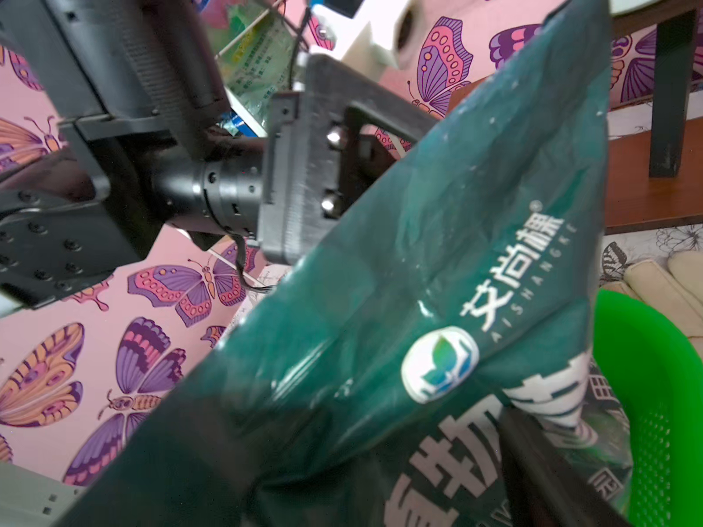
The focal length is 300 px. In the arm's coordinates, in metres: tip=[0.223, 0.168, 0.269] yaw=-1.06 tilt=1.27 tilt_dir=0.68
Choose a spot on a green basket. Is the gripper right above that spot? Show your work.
Green basket: pixel (645, 355)
Where the gripper would land: (539, 511)
Gap right in the picture ≈ 0.110 m
Gap up in the picture ≈ 0.076 m
Picture right, in the arm's axes = (cos(yaw), sin(yaw)) = (cos(-1.06), sin(-1.06)) = (0.489, -0.872)
Picture up, in the arm's axes = (-sin(yaw), cos(yaw)) = (0.872, 0.489)
Move = gap right × picture right + gap up × picture up = 0.110 × (0.489, -0.872) + 0.076 × (0.872, 0.489) = (0.120, -0.059) m
Target = tip + move = (0.223, 0.168) + (0.120, -0.059) = (0.343, 0.109) m
Distance to move = √(0.120² + (-0.059)²) = 0.134 m
Lined up (within 0.02 m)? 0.134 ≥ 0.02, so no
